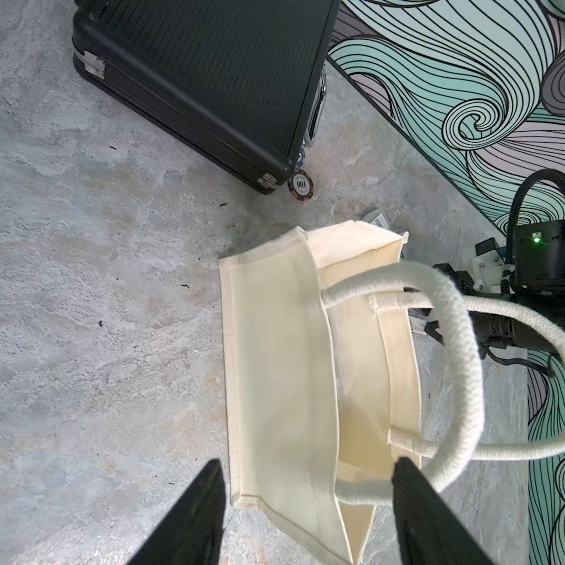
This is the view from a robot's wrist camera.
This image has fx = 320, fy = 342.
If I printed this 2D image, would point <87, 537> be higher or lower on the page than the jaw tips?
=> lower
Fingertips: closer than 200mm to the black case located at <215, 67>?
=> no
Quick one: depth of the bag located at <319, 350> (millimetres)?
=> approximately 227mm
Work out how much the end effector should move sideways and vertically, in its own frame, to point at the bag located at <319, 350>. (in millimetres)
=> right: 8mm; down: 52mm
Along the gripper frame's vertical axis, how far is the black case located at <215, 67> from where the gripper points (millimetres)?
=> up: 129mm
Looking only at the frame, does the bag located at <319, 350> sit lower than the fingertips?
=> no
